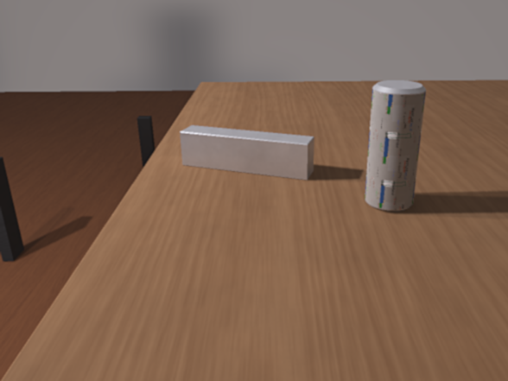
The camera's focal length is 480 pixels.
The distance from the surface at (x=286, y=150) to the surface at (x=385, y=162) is 0.142 m.
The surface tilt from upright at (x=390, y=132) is 0°.
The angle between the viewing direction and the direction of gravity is 66°.
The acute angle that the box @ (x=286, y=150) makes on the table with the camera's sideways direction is 21°.
